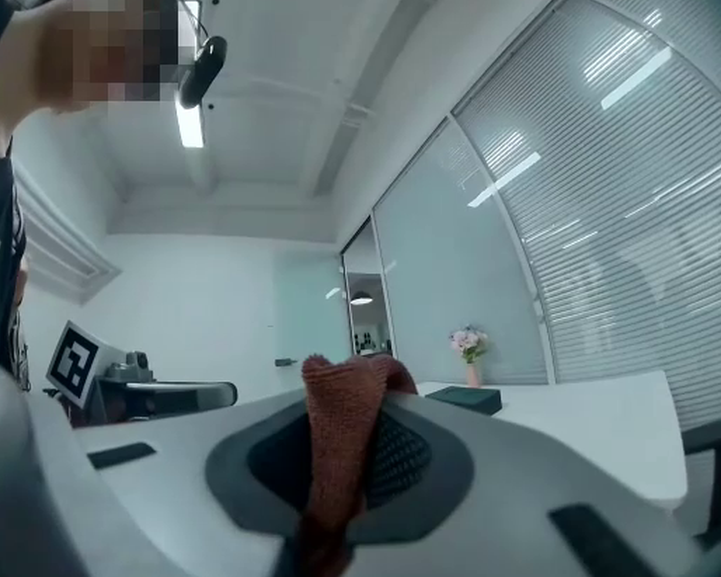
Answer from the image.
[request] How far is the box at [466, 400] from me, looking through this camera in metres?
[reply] 0.64m
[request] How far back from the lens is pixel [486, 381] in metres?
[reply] 1.00m
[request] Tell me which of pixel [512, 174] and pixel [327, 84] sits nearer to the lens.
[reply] Pixel [512, 174]
